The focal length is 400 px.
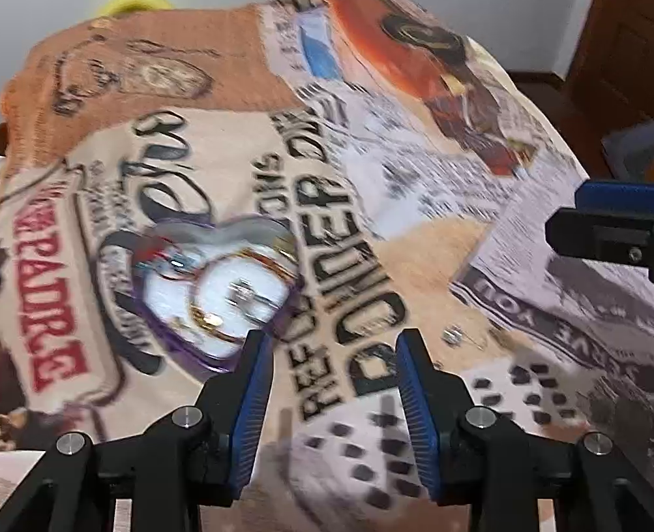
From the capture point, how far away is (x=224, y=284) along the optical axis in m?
0.219

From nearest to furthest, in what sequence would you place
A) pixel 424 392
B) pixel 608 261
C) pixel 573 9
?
pixel 424 392
pixel 608 261
pixel 573 9

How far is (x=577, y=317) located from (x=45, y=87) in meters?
0.593

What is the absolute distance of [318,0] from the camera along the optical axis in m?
0.610

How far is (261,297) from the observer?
0.216m

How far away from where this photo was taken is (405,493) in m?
0.140

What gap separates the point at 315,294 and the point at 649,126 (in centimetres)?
170.5

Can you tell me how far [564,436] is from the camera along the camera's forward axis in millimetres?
156

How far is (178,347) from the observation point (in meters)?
0.187

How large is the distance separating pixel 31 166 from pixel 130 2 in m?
0.956

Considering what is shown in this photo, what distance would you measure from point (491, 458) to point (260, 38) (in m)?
0.676

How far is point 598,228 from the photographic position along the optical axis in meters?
0.116

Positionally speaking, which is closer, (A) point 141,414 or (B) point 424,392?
(B) point 424,392

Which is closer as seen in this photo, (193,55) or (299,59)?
(193,55)

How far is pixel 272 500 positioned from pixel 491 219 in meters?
0.246

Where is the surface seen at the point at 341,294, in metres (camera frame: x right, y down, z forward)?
(0.009, 0.017, 0.239)

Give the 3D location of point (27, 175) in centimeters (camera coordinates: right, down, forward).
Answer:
(-33.2, -9.3, 34.4)

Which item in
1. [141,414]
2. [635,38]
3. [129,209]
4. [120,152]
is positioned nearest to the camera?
[141,414]

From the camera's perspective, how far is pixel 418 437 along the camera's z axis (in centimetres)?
8.5

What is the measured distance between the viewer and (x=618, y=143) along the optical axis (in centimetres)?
130.5

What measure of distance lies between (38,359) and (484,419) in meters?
0.219

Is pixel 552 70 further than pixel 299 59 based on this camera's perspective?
Yes

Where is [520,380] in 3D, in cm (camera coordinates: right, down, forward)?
(9.8, 5.9, 18.2)
